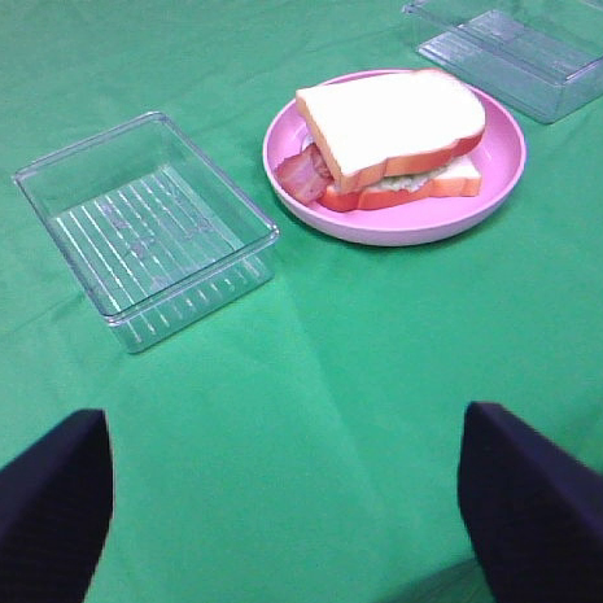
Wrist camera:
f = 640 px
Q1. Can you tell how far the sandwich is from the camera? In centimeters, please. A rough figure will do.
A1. About 49 cm

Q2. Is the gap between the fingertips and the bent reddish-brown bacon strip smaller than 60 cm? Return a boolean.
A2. True

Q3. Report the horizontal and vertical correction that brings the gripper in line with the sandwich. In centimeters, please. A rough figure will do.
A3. Right: 9 cm, up: 0 cm

